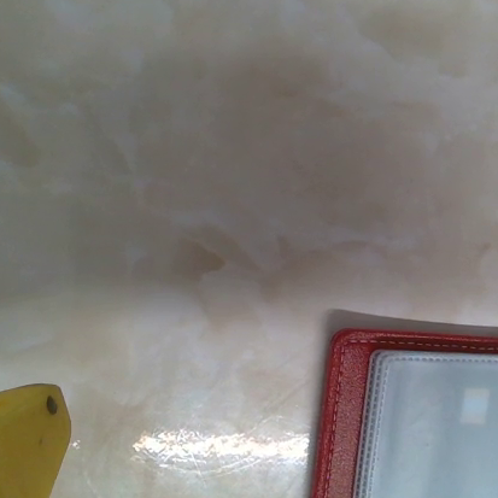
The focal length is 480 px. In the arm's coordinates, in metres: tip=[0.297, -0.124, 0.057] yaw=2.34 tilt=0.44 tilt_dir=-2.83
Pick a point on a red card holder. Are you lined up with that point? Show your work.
Red card holder: at (351, 349)
Where the gripper would land: (271, 347)
Gap right in the image ≈ 0.023 m
Gap up in the image ≈ 0.000 m
Image right, in the arm's axes = (cos(yaw), sin(yaw)) = (cos(2.34), sin(2.34)) = (-0.696, 0.718)
Image up, in the arm's axes = (-sin(yaw), cos(yaw)) = (-0.718, -0.696)
Move = gap right × image right + gap up × image up = 0.023 × (-0.696, 0.718) + 0.000 × (-0.718, -0.696) = (-0.016, 0.017) m
Target = tip + move = (0.297, -0.124) + (-0.016, 0.017) = (0.281, -0.107) m
Length of the move = √((-0.016)² + 0.017²) = 0.023 m
Lined up (within 0.02 m)? 0.023 ≥ 0.02, so no
